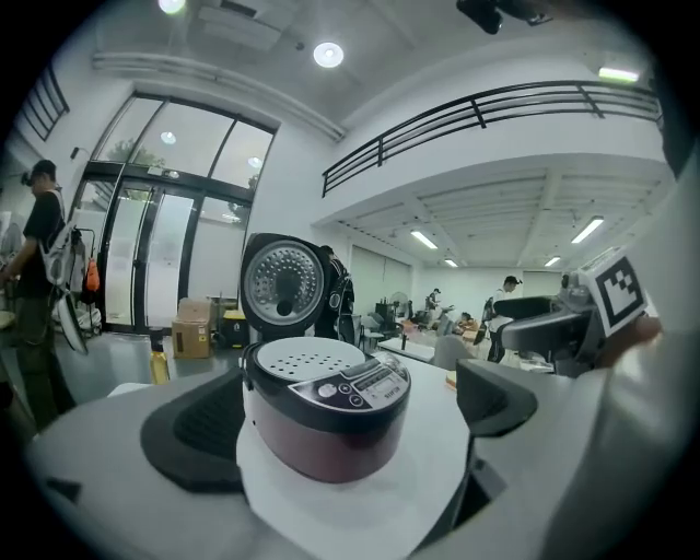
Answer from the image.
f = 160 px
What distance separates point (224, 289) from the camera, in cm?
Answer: 248.6 centimetres from the camera.
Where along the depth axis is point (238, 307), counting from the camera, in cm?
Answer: Point (238, 307) sits about 257.0 centimetres away.
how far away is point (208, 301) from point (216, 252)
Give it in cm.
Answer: About 87.9 centimetres, straight-line.
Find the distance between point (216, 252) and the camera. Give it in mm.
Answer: Maybe 2355 millimetres.
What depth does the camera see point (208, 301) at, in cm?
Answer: Depth: 207.2 centimetres.
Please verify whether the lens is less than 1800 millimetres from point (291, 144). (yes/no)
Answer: no
